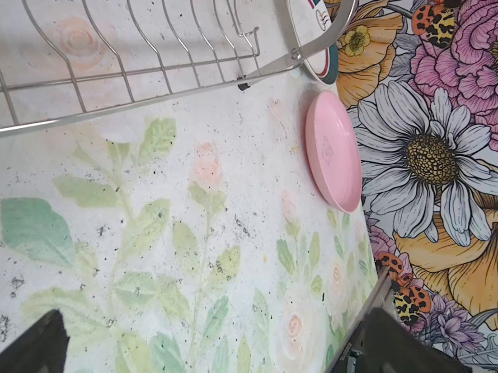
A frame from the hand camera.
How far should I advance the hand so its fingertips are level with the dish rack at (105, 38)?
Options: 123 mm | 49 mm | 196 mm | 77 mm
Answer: 196 mm
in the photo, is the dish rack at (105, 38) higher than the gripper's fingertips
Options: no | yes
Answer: yes
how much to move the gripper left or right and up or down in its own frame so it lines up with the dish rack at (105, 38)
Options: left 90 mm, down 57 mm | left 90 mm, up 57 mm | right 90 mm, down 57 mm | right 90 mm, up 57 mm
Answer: left 90 mm, up 57 mm
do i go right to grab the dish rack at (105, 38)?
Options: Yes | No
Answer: No
